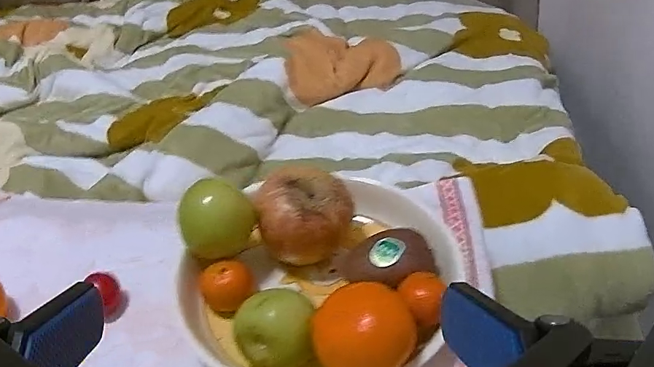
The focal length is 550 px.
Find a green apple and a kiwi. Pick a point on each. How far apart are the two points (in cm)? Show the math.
Green apple: at (217, 215), depth ~ 36.2 cm
Kiwi: at (391, 255), depth ~ 34.4 cm
Difference in the image plane ~ 11.6 cm
Depth difference = 36.2 - 34.4 = 1.8 cm
Distance = sqrt(difference in the image plane**2 + depth difference**2) = sqrt(11.6**2 + 1.8**2) = 11.7 cm
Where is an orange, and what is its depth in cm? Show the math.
Position in the image: (363, 328)
Edge pixels: (315, 354), (410, 311)
Span in the image = sqrt((410 - 315)**2 + (354 - 311)**2) = 104 px
Actual span ~ 5.8 cm
Depth = focal length * actual span / span in the image = 550 * 5.8 / 104 = 30.7 cm
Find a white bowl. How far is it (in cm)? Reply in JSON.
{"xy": [383, 202], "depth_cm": 41.8}
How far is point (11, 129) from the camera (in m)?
0.901
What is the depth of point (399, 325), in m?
0.280
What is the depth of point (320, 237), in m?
0.364
